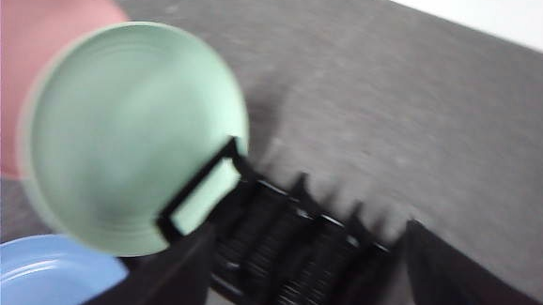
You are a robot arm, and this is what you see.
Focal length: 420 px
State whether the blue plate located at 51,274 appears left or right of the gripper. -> Left.
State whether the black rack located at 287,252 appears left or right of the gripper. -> Left.
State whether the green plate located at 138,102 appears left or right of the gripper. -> Left.
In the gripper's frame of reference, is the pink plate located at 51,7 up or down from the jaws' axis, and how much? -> It's 0.038m up.
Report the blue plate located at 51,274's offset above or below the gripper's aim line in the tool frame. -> You'd move 0.178m down.
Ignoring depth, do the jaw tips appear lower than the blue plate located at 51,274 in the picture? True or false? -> False.
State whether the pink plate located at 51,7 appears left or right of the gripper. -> Left.
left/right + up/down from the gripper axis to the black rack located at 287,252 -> Go 0.019m to the left and 0.163m down.
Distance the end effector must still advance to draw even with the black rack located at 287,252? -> About 0.209m, forward only.
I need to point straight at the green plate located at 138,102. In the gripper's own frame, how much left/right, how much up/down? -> Shift 0.153m to the left and 0.039m down.
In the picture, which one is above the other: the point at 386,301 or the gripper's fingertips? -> The gripper's fingertips appear above the point at 386,301 in the picture.
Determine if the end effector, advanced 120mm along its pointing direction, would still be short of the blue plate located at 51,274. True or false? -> True.
